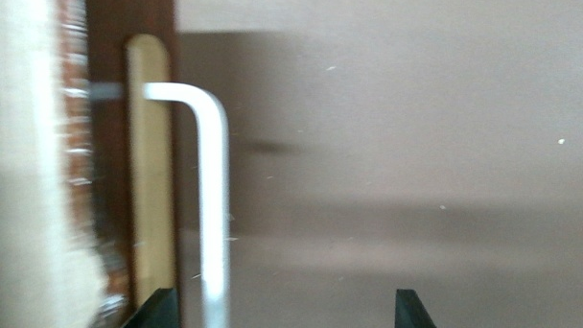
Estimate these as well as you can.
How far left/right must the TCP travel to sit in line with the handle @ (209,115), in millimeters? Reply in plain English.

To line the gripper up with the handle @ (209,115), it needs to move 35 mm to the left.

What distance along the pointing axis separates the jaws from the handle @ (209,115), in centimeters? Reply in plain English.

Moving straight along its axis, the tool tip reaches the level of the handle @ (209,115) after 1.3 cm.

